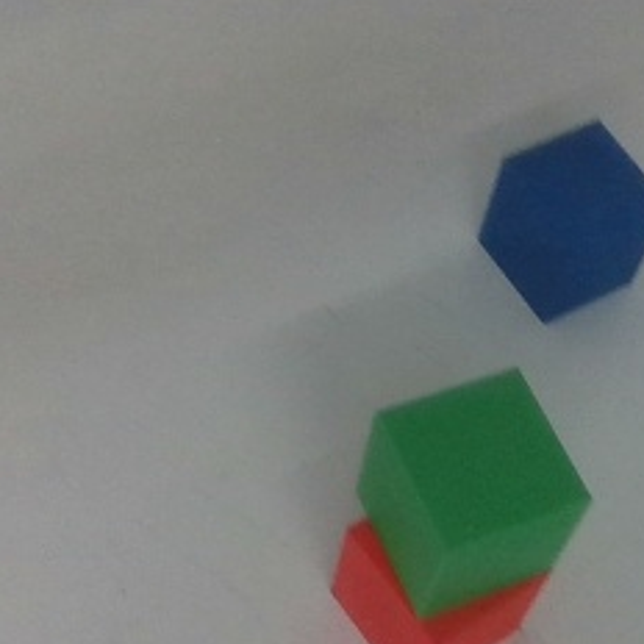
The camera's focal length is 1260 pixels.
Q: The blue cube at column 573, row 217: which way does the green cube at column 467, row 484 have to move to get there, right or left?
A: Right
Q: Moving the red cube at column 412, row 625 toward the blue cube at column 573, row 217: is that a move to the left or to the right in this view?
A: Right
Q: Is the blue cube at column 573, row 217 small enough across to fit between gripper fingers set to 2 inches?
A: No
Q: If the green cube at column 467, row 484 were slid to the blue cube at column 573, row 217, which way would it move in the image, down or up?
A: Up
